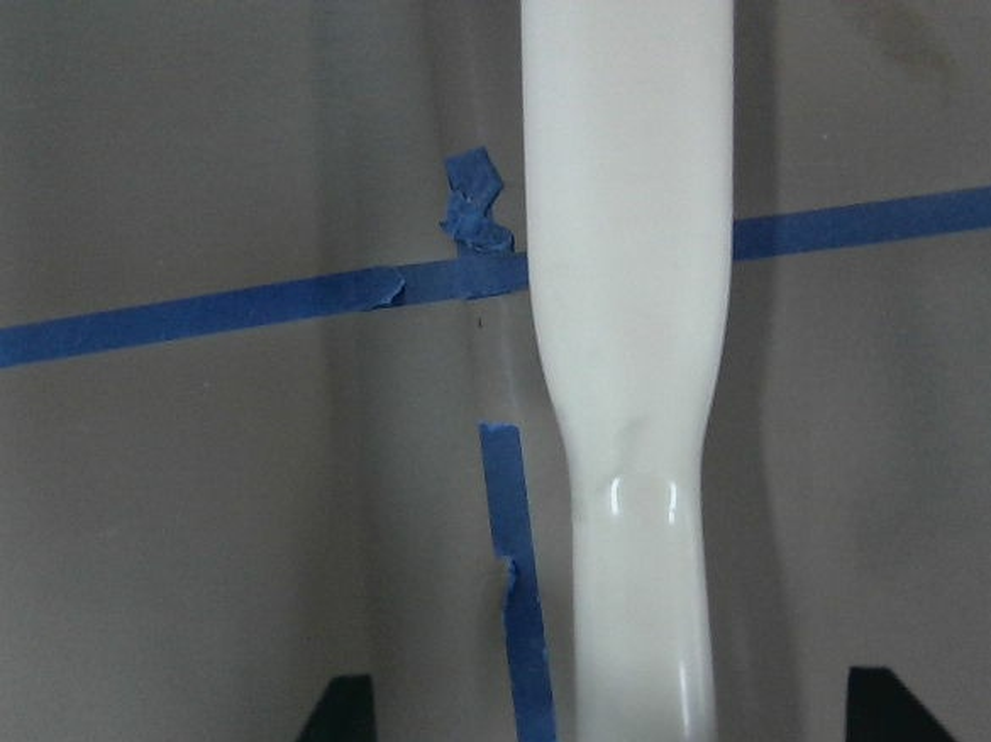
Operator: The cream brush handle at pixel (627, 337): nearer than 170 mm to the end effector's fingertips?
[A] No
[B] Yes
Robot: [B] Yes
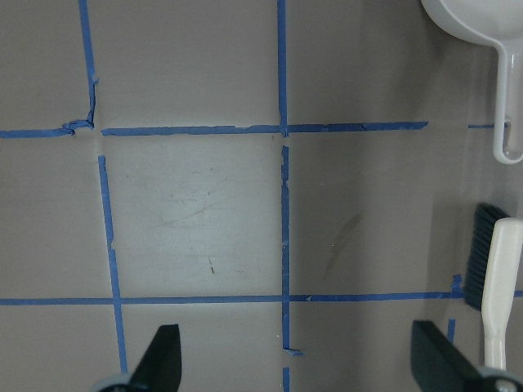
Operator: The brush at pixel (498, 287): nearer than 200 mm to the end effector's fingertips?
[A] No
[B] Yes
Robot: [A] No
